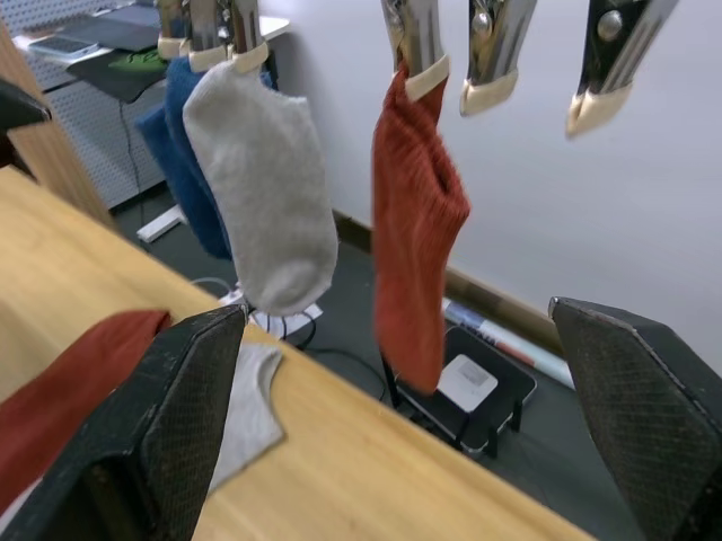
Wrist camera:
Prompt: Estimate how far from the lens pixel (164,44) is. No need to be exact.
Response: 0.24 m.

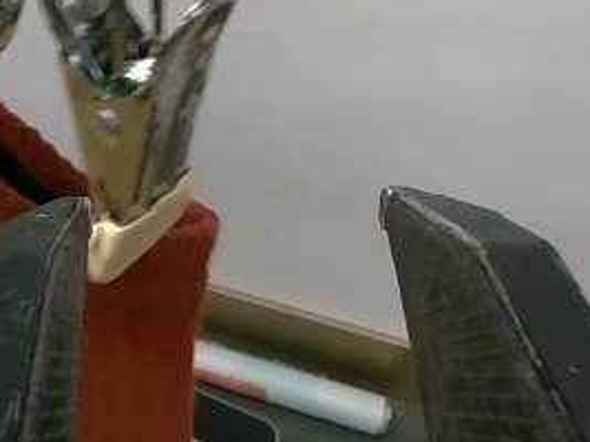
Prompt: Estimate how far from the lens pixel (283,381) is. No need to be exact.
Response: 1.02 m.

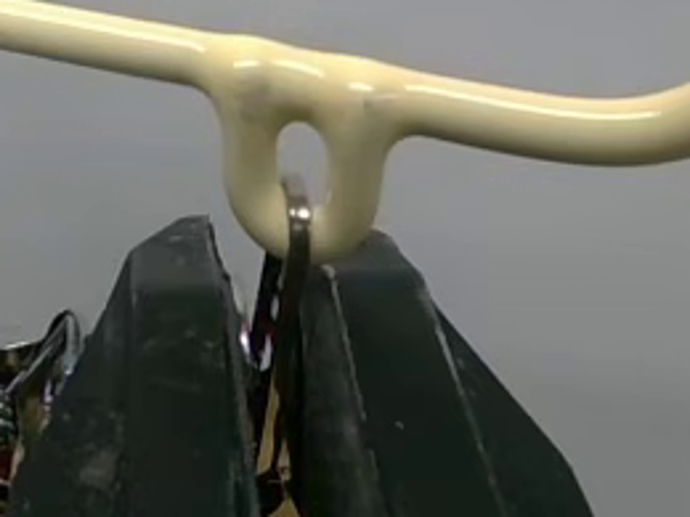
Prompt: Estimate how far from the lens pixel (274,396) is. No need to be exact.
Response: 0.09 m.

